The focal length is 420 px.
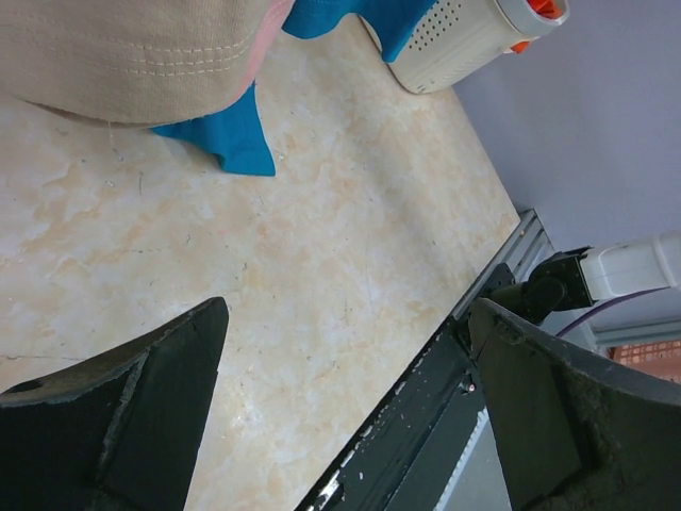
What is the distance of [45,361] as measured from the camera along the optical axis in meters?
0.25

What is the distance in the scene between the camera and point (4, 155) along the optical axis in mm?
270

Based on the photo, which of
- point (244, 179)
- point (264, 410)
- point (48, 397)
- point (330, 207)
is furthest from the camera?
point (330, 207)

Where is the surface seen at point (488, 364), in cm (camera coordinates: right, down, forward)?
(4.5, 3.4, 13.0)

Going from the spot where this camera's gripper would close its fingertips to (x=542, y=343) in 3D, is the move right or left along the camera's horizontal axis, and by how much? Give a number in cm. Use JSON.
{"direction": "right", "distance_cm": 4.7}

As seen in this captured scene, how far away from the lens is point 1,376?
0.786 feet

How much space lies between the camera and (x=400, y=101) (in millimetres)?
610

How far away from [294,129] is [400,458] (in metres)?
0.36

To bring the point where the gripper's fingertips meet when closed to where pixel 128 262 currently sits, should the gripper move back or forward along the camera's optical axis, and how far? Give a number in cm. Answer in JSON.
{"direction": "forward", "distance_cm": 15.3}

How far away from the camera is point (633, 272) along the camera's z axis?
0.44 metres

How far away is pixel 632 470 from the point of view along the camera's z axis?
0.211 feet

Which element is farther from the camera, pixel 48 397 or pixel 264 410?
pixel 264 410

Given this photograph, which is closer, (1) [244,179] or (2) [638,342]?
(1) [244,179]

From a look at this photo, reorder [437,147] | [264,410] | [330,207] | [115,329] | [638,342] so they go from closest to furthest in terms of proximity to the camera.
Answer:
[115,329]
[264,410]
[330,207]
[437,147]
[638,342]

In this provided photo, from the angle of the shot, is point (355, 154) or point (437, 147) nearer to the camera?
point (355, 154)

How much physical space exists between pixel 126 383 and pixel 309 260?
0.33 metres

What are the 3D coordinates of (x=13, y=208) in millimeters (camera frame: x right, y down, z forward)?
(-215, -31, 266)

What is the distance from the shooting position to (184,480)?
113mm

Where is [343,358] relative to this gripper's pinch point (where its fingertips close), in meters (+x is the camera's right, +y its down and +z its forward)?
(-0.004, 0.081, 0.259)

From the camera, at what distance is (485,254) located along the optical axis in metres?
0.65

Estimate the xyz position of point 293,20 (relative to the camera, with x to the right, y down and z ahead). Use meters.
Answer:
(-0.027, -0.122, 0.213)

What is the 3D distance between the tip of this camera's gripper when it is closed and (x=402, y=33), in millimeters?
165

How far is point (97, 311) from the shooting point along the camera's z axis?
281 mm

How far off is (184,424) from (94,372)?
0.04m

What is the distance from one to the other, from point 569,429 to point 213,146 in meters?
0.32

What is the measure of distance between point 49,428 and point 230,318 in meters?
0.29

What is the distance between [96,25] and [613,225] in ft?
2.80
